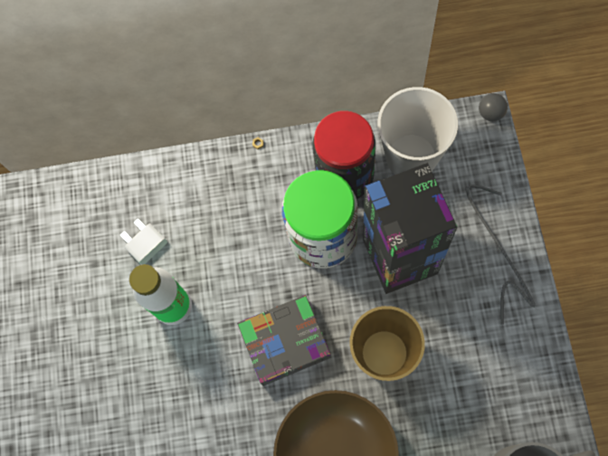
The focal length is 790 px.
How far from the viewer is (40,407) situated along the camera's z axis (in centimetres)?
90.9

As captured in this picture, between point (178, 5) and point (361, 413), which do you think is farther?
point (178, 5)

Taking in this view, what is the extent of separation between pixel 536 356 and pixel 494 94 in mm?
317

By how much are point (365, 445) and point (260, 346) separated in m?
0.16

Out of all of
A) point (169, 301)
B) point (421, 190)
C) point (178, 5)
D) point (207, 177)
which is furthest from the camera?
point (178, 5)

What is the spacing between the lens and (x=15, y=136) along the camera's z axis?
5.230 feet

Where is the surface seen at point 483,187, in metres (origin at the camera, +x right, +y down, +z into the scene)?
(0.217, -0.049, 0.952)

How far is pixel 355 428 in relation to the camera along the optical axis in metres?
0.88

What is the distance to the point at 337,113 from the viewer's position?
0.87 m

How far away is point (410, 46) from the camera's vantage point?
4.903ft

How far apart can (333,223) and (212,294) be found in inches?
7.77

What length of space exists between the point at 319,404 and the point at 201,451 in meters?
0.14

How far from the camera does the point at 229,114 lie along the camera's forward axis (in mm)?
1647

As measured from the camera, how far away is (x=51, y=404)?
0.91 metres

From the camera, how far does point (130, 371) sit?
3.002ft

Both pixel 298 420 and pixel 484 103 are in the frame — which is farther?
pixel 484 103

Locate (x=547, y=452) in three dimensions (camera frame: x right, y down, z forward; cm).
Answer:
(25.2, 23.3, 81.4)

